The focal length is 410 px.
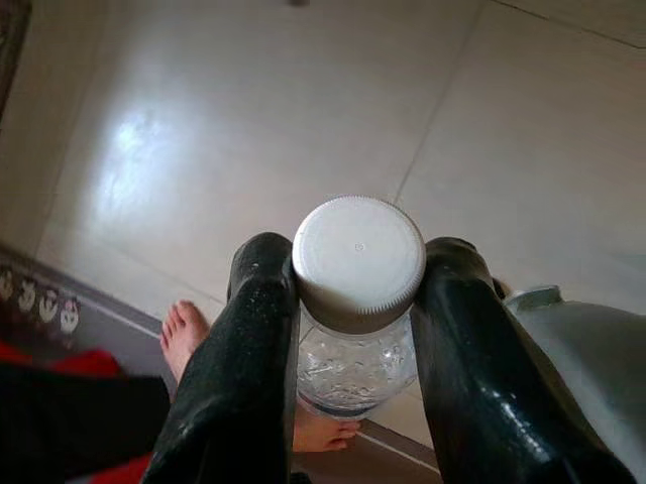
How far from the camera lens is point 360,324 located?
0.084m

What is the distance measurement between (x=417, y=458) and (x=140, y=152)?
0.720 metres

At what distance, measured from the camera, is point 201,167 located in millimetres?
723

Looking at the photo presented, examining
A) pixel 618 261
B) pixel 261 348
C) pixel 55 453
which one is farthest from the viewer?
pixel 618 261

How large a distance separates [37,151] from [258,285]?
3.179 feet

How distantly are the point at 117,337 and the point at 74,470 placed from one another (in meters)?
0.391

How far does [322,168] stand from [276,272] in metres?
0.594

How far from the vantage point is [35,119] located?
832 millimetres

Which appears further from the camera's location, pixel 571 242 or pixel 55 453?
pixel 571 242

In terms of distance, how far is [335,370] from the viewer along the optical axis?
121 millimetres

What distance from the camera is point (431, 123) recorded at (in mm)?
617

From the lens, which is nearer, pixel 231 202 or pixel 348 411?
pixel 348 411

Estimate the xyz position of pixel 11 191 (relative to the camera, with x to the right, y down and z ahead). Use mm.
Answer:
(-653, -100, 846)

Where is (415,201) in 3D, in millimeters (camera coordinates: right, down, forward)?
(137, -58, 627)

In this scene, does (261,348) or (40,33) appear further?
(40,33)

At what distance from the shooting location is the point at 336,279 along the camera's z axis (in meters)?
0.081

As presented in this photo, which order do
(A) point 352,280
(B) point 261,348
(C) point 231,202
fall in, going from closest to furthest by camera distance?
(B) point 261,348
(A) point 352,280
(C) point 231,202

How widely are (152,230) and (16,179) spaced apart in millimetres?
348

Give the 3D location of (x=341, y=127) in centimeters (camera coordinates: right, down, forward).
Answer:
(2.5, -17.7, 64.8)

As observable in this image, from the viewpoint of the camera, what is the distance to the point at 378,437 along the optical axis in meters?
0.665

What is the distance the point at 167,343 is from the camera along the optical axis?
0.668 meters

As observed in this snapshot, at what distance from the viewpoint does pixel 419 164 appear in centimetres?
62.4

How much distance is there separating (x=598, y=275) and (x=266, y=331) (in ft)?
2.148
